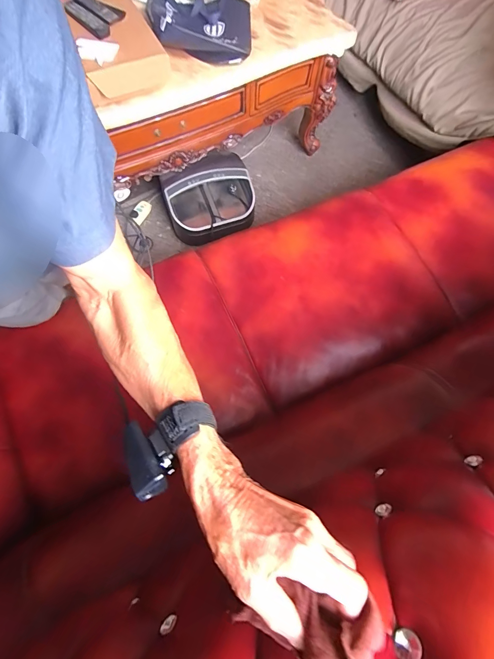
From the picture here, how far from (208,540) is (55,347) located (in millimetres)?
759

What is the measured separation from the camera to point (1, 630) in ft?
1.465

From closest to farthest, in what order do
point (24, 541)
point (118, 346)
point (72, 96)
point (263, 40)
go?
1. point (72, 96)
2. point (118, 346)
3. point (24, 541)
4. point (263, 40)

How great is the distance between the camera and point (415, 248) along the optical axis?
3.252ft

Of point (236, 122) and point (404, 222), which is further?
point (236, 122)

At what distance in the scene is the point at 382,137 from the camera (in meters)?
1.622

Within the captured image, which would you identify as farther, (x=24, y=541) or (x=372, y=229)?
(x=372, y=229)

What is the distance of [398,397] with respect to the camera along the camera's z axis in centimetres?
69.3

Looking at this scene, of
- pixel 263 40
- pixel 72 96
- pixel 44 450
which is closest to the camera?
pixel 72 96

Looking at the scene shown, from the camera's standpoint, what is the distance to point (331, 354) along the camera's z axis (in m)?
0.900

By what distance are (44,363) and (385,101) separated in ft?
5.849

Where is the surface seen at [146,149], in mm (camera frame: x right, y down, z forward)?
(-363, -647, 1165)

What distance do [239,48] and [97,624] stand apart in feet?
4.727

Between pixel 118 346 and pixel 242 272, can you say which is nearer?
pixel 118 346

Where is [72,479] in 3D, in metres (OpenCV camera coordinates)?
(-0.397, 0.342, 0.735)

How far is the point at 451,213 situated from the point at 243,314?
28.79 inches

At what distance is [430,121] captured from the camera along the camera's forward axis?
4.376 feet

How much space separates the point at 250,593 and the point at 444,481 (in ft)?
0.850

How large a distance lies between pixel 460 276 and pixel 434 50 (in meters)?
1.045

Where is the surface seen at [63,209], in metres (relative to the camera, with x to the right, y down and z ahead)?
(-0.138, -0.090, 0.243)

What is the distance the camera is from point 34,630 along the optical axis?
1.450 ft

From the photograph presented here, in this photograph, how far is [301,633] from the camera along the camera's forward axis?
0.810 feet

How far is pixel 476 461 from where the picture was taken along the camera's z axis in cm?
39.5
